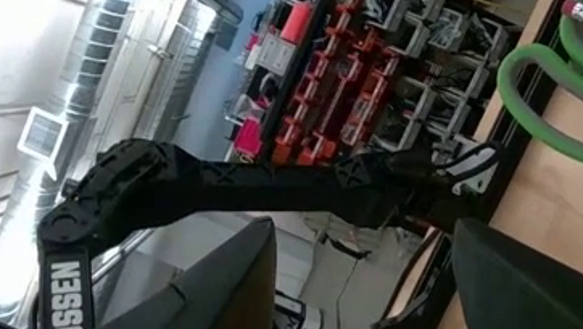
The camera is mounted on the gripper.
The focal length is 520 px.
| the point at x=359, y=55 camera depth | 2169 mm. |
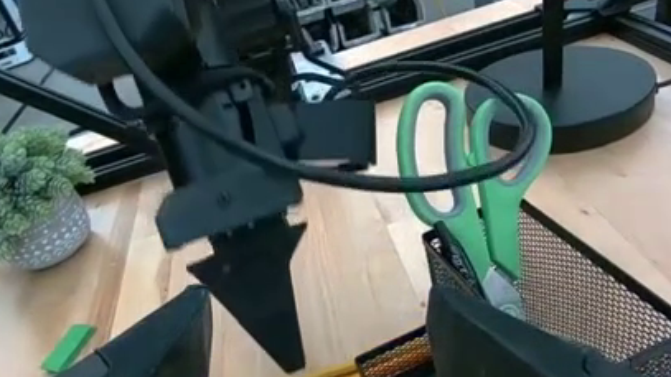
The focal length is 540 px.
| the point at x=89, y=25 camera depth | 186 mm. |
